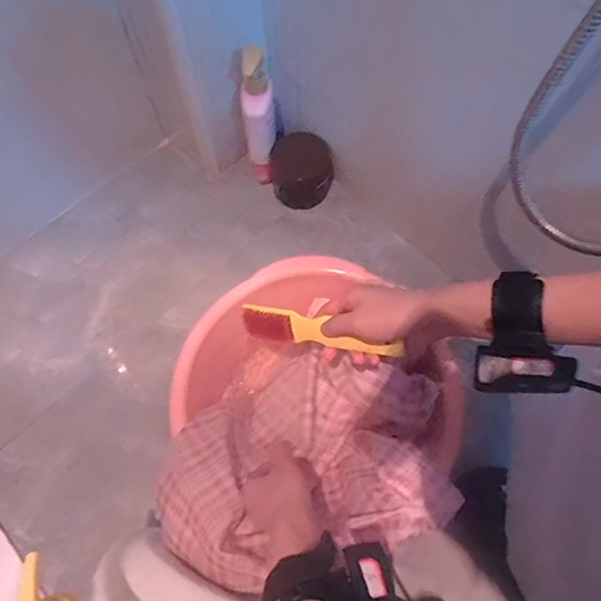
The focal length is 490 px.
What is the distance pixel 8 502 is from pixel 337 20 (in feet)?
2.668

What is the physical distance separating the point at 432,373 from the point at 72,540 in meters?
0.533

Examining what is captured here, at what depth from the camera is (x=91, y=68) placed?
0.761 metres

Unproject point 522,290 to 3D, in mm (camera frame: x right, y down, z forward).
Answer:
(167, -8, 365)

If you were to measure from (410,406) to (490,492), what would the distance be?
204mm

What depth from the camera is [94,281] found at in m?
0.827

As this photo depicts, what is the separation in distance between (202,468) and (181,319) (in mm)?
325

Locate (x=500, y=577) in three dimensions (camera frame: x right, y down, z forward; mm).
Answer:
(263, 364, 637)

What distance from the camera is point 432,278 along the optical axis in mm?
813

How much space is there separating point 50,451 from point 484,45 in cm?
78.6

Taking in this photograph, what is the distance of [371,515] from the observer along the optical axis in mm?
459

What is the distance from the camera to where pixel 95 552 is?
25.72 inches

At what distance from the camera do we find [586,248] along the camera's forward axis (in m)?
0.480

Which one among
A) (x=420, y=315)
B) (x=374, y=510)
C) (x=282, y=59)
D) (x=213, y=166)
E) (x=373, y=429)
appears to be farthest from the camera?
(x=213, y=166)

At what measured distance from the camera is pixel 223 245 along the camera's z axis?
854mm

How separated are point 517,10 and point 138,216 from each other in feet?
2.146

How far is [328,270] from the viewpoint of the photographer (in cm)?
64.4

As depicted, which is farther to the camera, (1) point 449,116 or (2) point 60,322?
(2) point 60,322

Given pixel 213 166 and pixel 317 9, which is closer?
pixel 317 9

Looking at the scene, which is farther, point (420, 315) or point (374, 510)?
point (374, 510)

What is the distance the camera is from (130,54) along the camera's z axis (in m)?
0.761

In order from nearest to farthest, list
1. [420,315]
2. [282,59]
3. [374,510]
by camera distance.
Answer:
[420,315], [374,510], [282,59]

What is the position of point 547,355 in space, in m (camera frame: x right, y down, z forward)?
(0.186, 0.041, 0.366)
